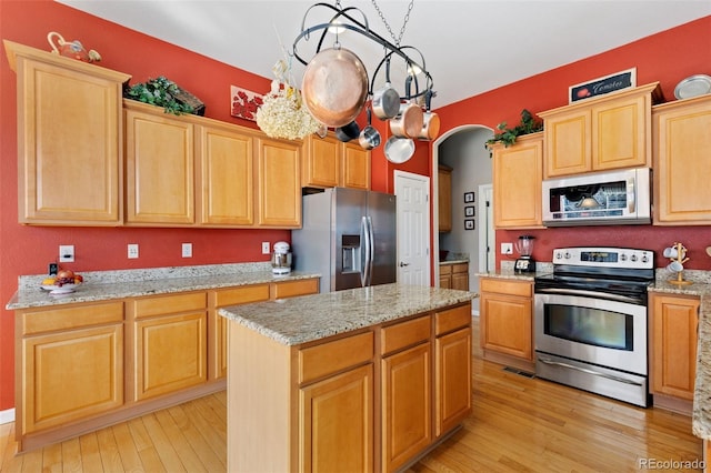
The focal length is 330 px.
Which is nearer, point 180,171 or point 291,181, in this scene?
point 180,171

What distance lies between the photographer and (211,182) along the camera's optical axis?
3012 mm

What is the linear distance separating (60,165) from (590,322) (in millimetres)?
4130

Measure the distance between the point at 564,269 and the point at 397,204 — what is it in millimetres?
1953

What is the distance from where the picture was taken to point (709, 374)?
2.91 feet

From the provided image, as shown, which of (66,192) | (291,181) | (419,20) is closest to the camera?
(66,192)

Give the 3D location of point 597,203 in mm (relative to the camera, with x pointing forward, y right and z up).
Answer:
(2924, 2113, 287)

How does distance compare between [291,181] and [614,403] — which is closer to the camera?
[614,403]

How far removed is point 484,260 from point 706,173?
308 cm

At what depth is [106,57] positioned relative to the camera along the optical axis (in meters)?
2.73

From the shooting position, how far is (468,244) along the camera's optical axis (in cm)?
568

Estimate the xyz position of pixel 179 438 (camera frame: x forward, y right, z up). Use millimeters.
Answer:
(2188, -1152, -1319)

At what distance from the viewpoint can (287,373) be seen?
1.32 m

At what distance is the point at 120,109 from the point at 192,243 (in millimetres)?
1249

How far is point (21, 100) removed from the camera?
211 cm

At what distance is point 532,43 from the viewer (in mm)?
3078

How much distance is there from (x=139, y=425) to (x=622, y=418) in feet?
11.2

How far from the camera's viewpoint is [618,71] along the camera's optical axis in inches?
124

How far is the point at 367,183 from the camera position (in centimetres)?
421

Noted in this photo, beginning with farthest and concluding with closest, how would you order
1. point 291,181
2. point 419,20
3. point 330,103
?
1. point 291,181
2. point 419,20
3. point 330,103

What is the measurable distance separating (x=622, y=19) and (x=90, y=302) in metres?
4.55

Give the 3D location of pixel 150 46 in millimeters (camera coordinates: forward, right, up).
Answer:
(2949, -1808, 1681)
